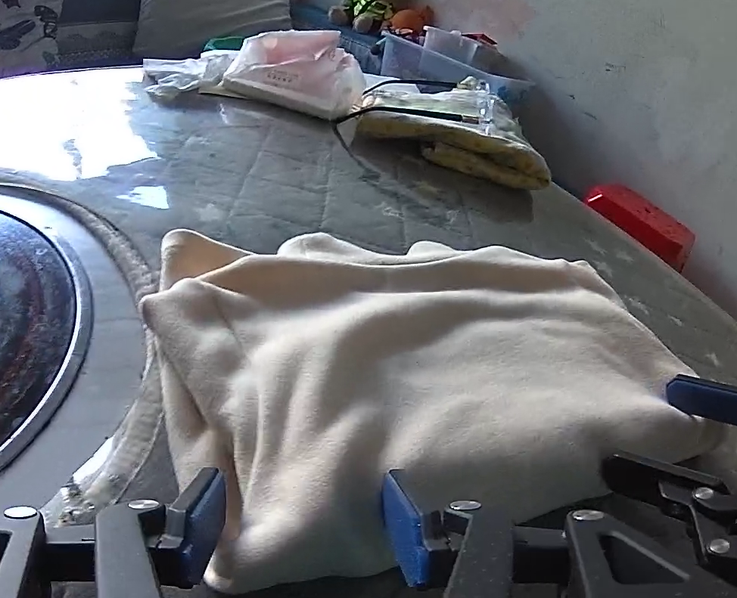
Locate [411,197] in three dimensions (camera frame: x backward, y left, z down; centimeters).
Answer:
(-42.3, -3.3, -7.7)

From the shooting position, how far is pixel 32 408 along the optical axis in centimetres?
18.2

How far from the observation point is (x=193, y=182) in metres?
0.349

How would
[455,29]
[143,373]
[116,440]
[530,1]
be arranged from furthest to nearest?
[455,29]
[530,1]
[143,373]
[116,440]

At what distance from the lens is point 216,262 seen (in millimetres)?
246

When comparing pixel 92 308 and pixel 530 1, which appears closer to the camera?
pixel 92 308

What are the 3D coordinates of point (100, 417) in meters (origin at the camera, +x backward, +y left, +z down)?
(-0.189, 0.099, 0.043)

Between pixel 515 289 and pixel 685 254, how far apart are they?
128.0 cm

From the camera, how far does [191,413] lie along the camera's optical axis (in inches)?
7.28

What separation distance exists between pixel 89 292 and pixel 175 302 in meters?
0.067

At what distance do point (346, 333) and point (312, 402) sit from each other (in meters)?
0.042

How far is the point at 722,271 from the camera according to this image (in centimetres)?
139.3

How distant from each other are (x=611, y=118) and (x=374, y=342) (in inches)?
63.20

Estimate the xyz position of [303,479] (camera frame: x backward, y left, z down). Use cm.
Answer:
(-15.6, 1.8, 5.2)

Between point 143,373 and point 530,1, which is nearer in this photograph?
point 143,373

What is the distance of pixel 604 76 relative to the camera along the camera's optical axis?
59.33 inches

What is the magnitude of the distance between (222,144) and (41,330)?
0.797ft

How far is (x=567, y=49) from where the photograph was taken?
156.1cm

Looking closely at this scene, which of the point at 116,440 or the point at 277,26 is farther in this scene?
the point at 277,26

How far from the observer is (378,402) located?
19.6cm

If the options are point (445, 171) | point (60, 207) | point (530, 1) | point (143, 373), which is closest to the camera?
point (143, 373)

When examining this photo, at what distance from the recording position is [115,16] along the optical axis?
5.271 feet

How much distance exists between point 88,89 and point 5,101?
83mm
